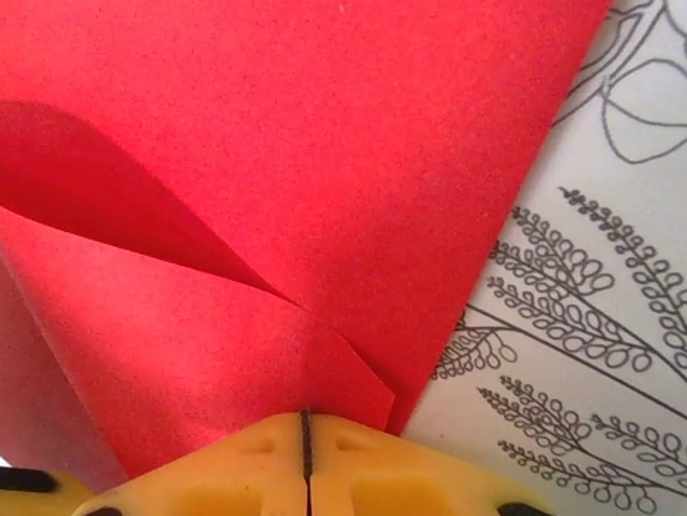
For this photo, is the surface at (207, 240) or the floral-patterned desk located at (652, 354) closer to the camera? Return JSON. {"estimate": "floral-patterned desk located at (652, 354)"}
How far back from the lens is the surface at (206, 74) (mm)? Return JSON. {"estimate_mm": 77}
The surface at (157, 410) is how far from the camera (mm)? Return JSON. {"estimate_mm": 99}
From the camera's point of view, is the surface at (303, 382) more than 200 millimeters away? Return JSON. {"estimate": false}
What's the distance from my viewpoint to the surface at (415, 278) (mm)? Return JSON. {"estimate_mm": 74}
